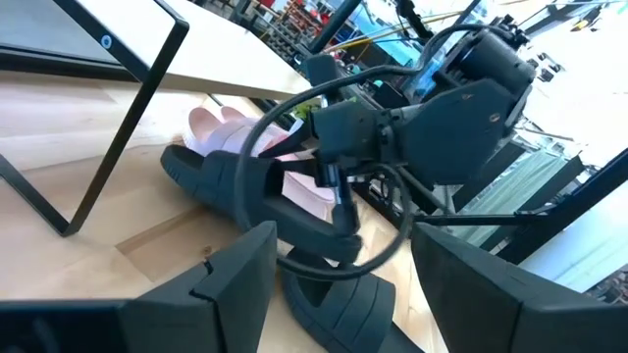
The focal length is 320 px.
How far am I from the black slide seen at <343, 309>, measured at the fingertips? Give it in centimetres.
23 centimetres
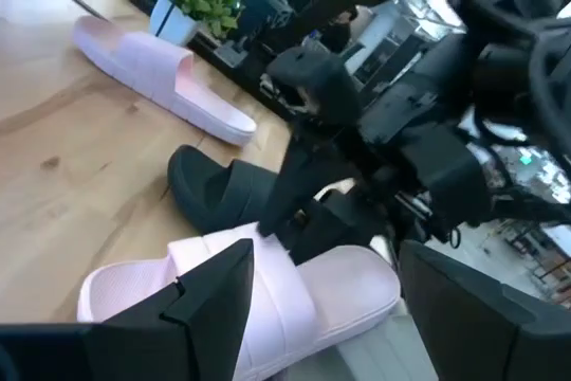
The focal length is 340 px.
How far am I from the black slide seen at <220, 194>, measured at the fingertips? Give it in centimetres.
25 centimetres
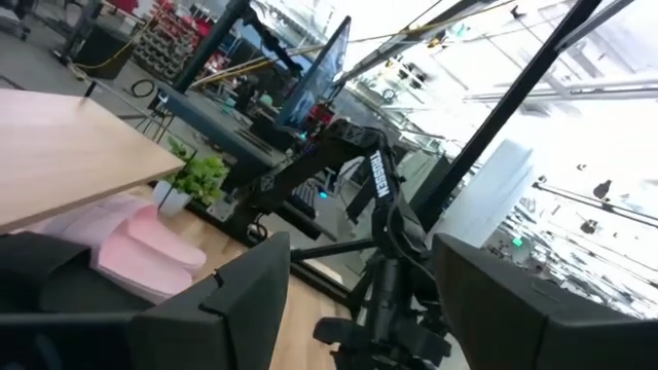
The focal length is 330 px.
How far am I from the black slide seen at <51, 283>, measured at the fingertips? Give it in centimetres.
42 centimetres
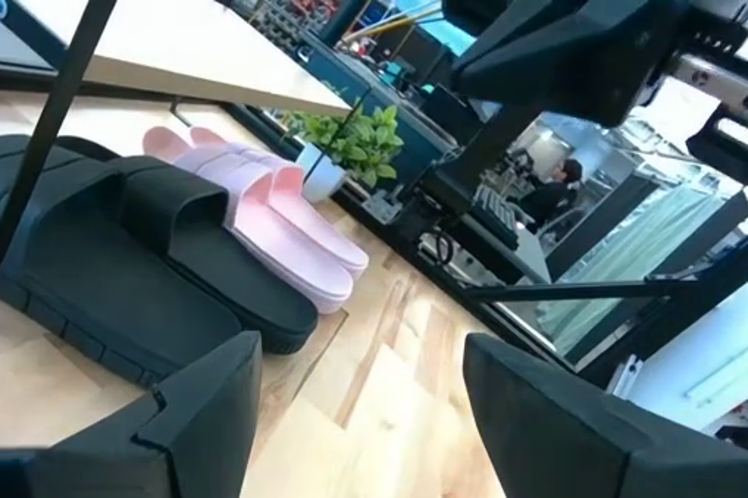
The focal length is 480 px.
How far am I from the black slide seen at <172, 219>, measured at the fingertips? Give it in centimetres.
25 centimetres
